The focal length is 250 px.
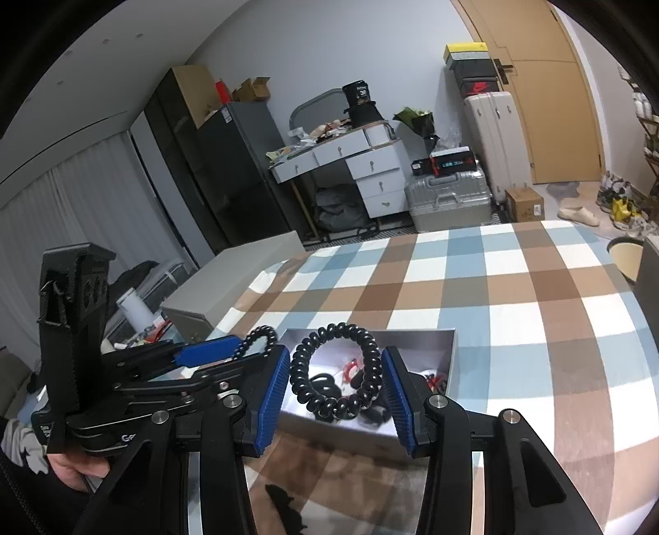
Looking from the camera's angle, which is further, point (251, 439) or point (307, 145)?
point (307, 145)

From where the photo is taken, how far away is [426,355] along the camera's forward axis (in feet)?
0.699

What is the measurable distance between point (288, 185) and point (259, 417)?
2166mm

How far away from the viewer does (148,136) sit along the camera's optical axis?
1.995 meters

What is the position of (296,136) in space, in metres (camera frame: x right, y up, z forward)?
(-0.302, 1.126, 1.652)

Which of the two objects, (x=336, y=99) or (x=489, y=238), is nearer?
(x=489, y=238)

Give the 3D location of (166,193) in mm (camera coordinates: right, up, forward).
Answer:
(-2097, 1141, 2452)

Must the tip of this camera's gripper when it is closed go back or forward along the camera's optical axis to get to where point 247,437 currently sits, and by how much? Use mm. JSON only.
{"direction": "back", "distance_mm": 68}

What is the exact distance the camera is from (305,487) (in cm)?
17.2

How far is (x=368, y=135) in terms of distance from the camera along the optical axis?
139.7 centimetres

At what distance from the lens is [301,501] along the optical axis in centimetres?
16.0

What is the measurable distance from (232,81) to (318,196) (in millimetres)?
1617

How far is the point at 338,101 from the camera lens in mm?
1616

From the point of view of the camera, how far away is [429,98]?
1410 mm

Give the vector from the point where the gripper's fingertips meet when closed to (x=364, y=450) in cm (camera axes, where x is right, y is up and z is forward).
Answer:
(2.1, -9.5, 4.2)

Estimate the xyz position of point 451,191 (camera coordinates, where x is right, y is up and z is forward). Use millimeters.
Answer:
(609, 504, 1185)

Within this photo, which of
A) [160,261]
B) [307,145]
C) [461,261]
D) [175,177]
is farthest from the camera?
[160,261]

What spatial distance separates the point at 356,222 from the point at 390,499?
186.1cm

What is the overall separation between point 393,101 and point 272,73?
3.783 ft

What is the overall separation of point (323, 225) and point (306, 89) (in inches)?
48.70

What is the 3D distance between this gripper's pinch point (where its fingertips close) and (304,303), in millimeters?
319

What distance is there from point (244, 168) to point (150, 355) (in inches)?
81.08

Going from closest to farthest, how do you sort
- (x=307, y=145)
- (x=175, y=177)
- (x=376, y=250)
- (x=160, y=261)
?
(x=376, y=250) < (x=307, y=145) < (x=175, y=177) < (x=160, y=261)

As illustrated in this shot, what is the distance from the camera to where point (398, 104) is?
152.2 cm

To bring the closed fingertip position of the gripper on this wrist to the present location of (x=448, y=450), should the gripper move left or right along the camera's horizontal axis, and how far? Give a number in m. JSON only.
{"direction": "right", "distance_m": 0.028}

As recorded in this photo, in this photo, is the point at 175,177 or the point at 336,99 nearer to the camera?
the point at 336,99

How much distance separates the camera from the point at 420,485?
0.142 meters
